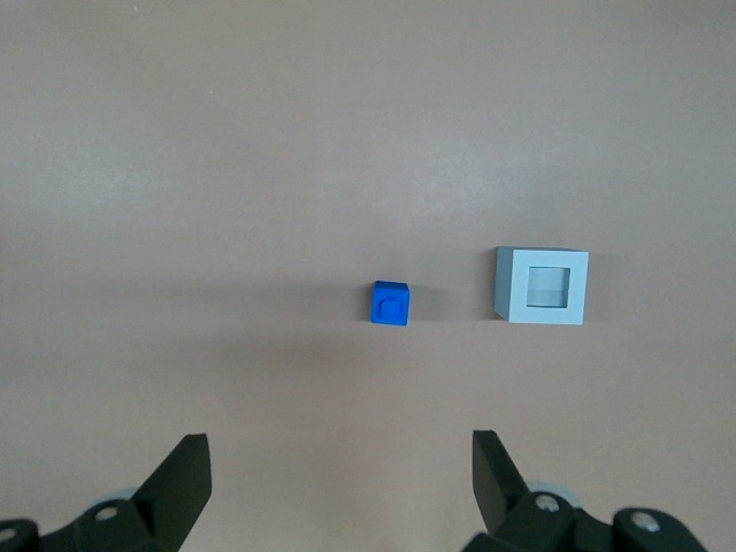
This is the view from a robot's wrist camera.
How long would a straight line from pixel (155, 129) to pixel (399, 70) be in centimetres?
34.1
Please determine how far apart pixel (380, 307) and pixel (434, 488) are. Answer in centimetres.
31.0
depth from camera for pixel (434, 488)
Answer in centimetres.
65.9
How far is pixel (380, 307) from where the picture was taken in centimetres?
54.9
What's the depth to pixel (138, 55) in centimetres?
59.2
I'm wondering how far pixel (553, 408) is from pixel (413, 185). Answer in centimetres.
37.8
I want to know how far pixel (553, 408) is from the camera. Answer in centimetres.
63.7
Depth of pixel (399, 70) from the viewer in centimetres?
58.4
